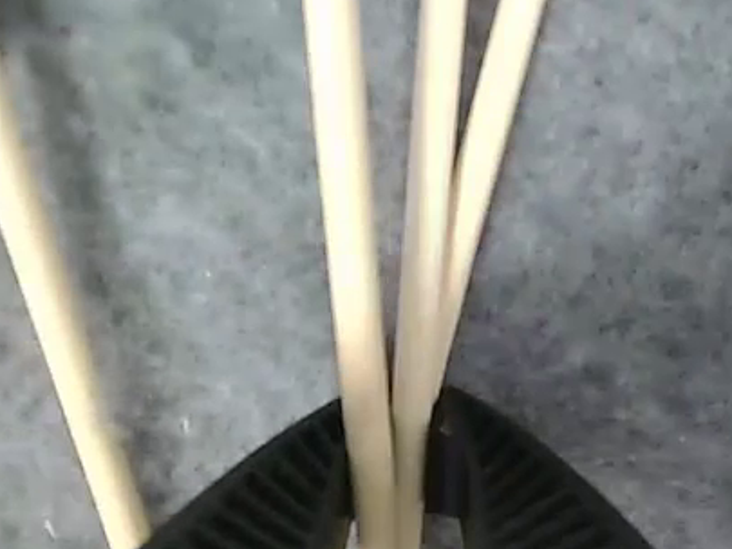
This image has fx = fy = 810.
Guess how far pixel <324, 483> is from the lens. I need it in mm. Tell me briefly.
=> It's 107 millimeters away.
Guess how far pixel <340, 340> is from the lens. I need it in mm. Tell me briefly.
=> It's 111 millimeters away.
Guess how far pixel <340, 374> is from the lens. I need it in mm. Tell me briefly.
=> It's 112 millimeters away.
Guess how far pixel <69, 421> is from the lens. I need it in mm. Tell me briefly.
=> It's 122 millimeters away.
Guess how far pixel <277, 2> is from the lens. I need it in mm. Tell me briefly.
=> It's 113 millimeters away.
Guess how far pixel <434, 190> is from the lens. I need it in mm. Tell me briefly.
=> It's 113 millimeters away.
